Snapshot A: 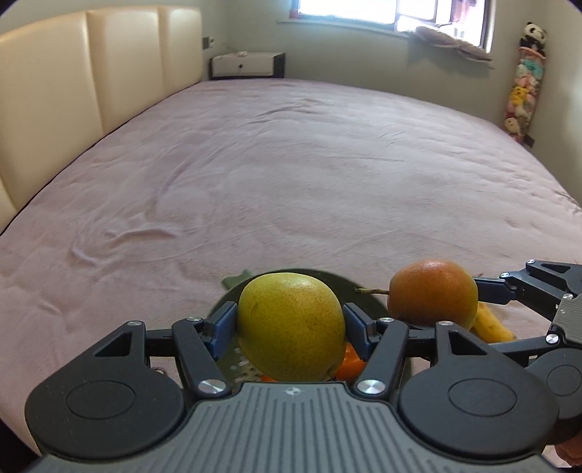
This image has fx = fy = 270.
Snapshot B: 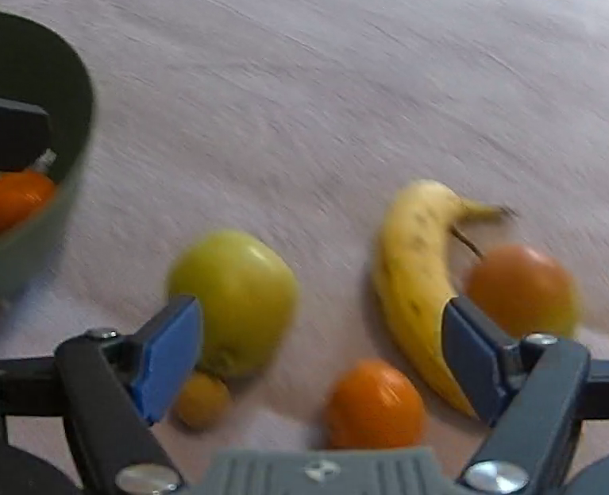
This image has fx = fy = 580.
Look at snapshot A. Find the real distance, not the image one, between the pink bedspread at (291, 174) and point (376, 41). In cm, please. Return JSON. {"estimate_cm": 191.6}
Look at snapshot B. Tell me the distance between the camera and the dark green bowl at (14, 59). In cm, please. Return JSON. {"estimate_cm": 31.2}
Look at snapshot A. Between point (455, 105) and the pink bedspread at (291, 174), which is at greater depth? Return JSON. {"estimate": "point (455, 105)"}
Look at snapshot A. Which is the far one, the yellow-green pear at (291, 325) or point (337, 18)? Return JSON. {"estimate": "point (337, 18)"}
